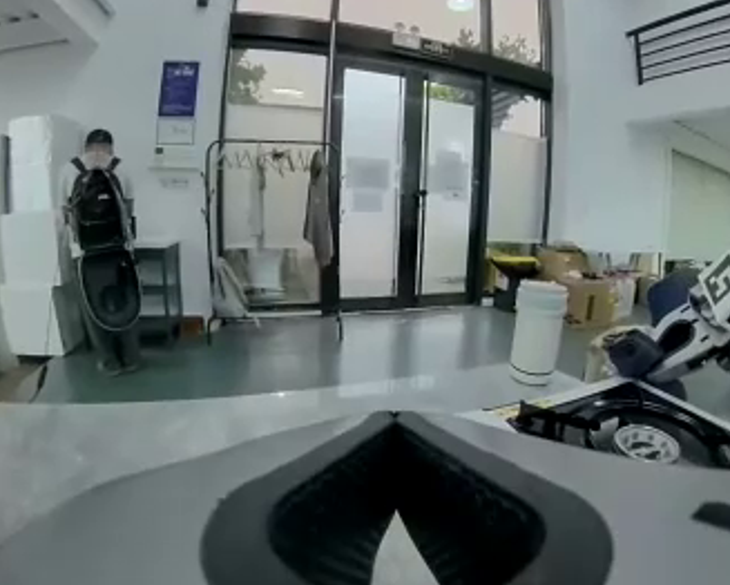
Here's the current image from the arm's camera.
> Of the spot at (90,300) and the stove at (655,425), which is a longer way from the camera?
the spot at (90,300)
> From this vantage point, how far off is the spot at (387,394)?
0.55 m
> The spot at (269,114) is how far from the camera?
2.59 m
